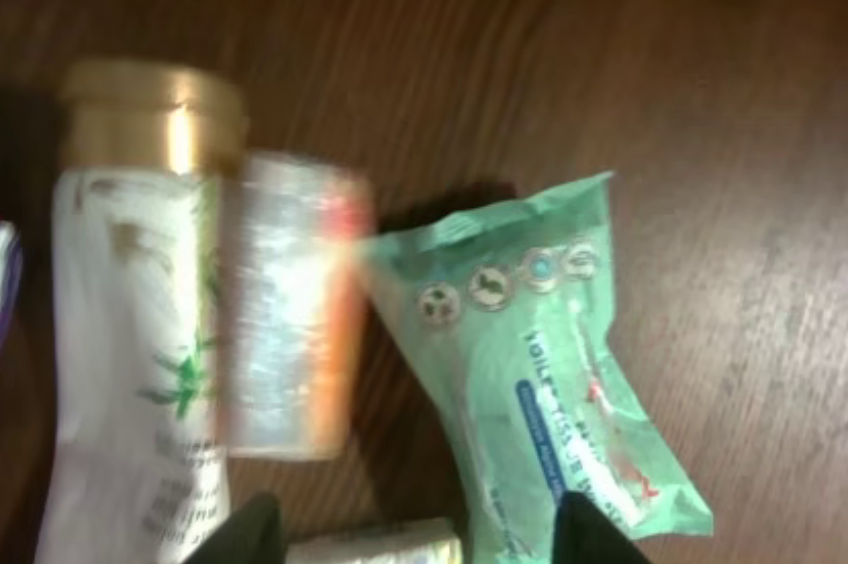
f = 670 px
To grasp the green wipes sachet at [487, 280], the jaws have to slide right.
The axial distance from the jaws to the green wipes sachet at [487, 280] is 92 mm.
